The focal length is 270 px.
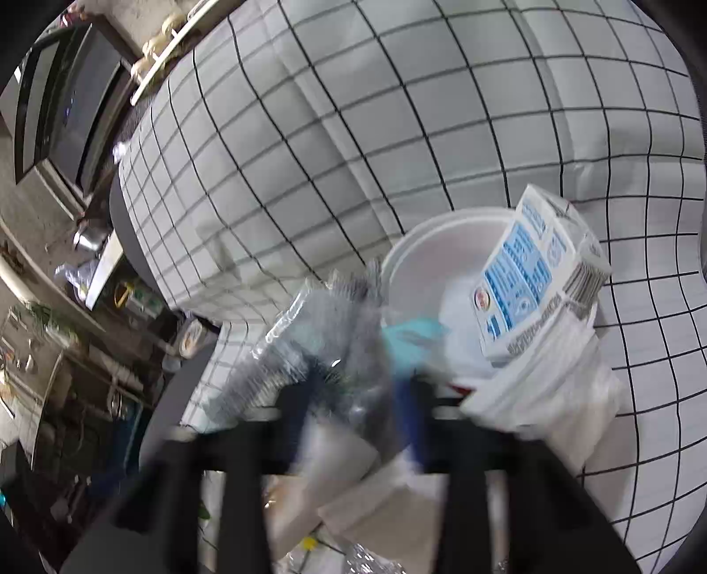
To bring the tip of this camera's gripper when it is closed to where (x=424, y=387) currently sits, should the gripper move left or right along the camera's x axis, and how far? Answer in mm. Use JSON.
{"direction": "right", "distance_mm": 25}

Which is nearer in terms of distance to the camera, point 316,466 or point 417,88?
point 316,466

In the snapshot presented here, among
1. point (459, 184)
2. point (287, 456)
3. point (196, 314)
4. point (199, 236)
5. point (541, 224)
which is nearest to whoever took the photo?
point (287, 456)

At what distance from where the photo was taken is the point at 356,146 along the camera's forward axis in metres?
0.170

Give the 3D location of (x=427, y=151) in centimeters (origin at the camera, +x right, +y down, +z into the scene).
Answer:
(5.1, -10.1, 16.3)

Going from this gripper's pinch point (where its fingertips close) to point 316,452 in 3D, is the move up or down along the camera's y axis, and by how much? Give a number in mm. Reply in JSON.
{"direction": "down", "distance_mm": 31}

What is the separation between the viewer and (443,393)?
0.092 metres

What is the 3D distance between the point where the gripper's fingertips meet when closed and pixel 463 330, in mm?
137

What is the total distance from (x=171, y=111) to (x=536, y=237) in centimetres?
32.5

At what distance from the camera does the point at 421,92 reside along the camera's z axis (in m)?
0.133

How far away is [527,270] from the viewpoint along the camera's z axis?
143 mm

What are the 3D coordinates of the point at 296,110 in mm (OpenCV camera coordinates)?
(-39, -131, 154)

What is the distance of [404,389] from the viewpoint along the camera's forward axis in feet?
0.309

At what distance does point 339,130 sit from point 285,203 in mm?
76

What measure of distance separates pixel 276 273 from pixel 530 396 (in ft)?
0.790

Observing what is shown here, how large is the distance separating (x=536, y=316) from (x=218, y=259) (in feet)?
0.945

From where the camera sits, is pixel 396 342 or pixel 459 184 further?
pixel 459 184

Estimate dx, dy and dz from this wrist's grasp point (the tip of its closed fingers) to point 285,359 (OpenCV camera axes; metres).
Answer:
(-0.037, -0.004, 0.011)

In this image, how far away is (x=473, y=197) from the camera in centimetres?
18.1

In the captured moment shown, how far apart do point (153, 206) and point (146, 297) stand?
1.185 meters

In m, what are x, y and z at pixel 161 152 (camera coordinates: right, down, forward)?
(-0.206, -0.156, 0.207)

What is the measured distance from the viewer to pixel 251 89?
0.481 ft

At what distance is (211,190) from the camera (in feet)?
0.689

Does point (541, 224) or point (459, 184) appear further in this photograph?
point (459, 184)

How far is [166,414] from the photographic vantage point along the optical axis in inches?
14.55

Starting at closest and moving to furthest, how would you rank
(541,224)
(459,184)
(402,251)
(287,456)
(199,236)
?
(287,456) → (541,224) → (459,184) → (402,251) → (199,236)

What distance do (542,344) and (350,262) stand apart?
0.598ft
